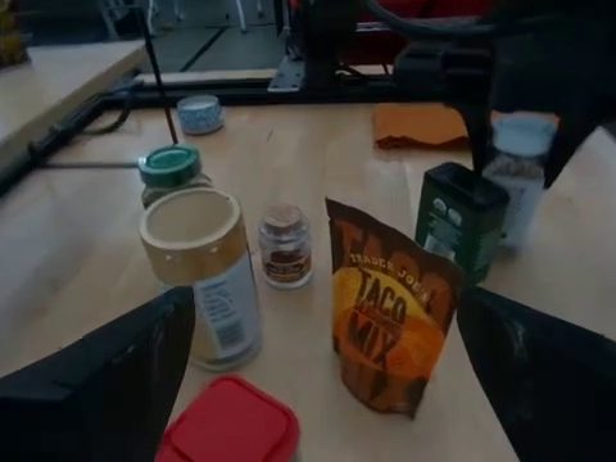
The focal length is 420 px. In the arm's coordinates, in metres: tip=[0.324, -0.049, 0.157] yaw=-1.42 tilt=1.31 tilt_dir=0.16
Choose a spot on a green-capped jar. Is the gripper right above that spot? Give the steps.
Green-capped jar: at (172, 173)
Spot straight below the gripper: below the image
Offset right in the image ≈ -0.096 m
Offset up in the image ≈ 0.191 m
Image right, in the arm's axes = (cos(yaw), sin(yaw)) = (cos(-1.42), sin(-1.42)) = (0.150, -0.989)
Image up, in the arm's axes = (-sin(yaw), cos(yaw)) = (0.989, 0.150)
Move = offset right × image right + offset up × image up = -0.096 × (0.150, -0.989) + 0.191 × (0.989, 0.150) = (0.174, 0.124) m
Goal = tip + move = (0.324, -0.049) + (0.174, 0.124) = (0.498, 0.075) m
Length of the move = √(0.174² + 0.124²) = 0.214 m
Lined up (within 0.02 m)? 0.214 ≥ 0.02, so no
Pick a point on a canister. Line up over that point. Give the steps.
Canister: at (191, 226)
Spot straight below the gripper: below the image
Offset right in the image ≈ -0.072 m
Offset up in the image ≈ 0.130 m
Image right, in the arm's axes = (cos(yaw), sin(yaw)) = (cos(-1.42), sin(-1.42)) = (0.150, -0.989)
Image up, in the arm's axes = (-sin(yaw), cos(yaw)) = (0.989, 0.150)
Move = offset right × image right + offset up × image up = -0.072 × (0.150, -0.989) + 0.130 × (0.989, 0.150) = (0.118, 0.091) m
Goal = tip + move = (0.324, -0.049) + (0.118, 0.091) = (0.442, 0.042) m
Length of the move = √(0.118² + 0.091²) = 0.149 m
Lined up already (within 0.02 m)? 0.149 ≥ 0.02, so no
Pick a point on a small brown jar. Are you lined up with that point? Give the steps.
Small brown jar: at (285, 248)
Spot straight below the gripper: below the image
Offset right in the image ≈ -0.018 m
Offset up in the image ≈ 0.181 m
Image right, in the arm's axes = (cos(yaw), sin(yaw)) = (cos(-1.42), sin(-1.42)) = (0.150, -0.989)
Image up, in the arm's axes = (-sin(yaw), cos(yaw)) = (0.989, 0.150)
Move = offset right × image right + offset up × image up = -0.018 × (0.150, -0.989) + 0.181 × (0.989, 0.150) = (0.176, 0.045) m
Goal = tip + move = (0.324, -0.049) + (0.176, 0.045) = (0.500, -0.004) m
Length of the move = √(0.176² + 0.045²) = 0.182 m
Lined up (within 0.02 m)? 0.182 ≥ 0.02, so no
